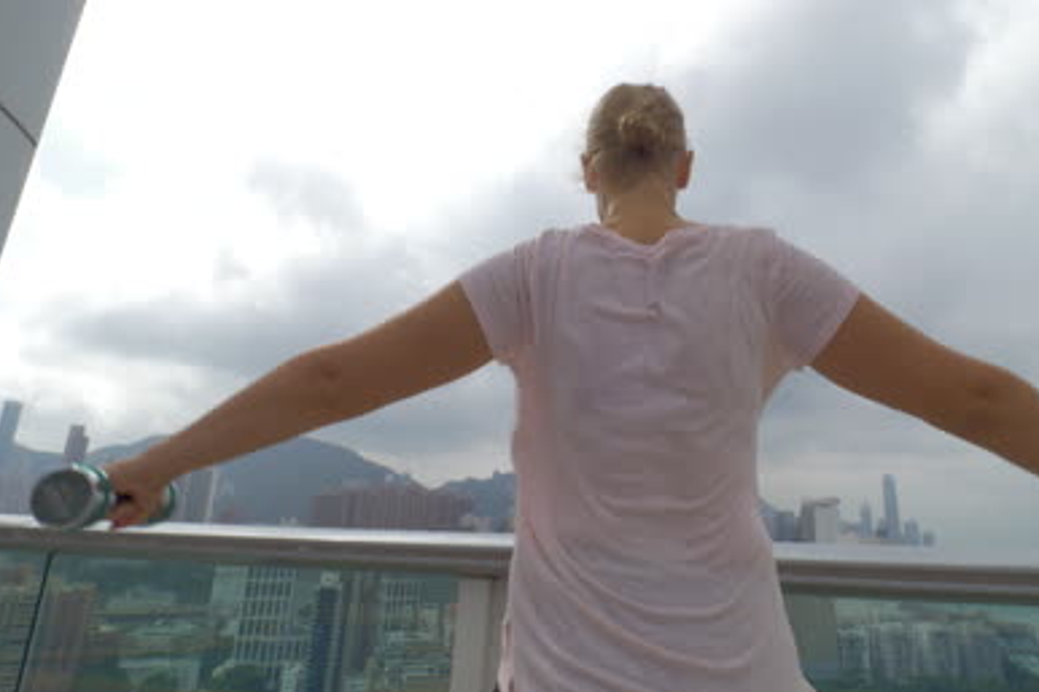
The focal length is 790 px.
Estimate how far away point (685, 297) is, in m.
1.213
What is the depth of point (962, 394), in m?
1.192
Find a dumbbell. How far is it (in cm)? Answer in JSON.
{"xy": [84, 499], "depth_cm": 113.5}
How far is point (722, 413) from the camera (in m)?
1.193
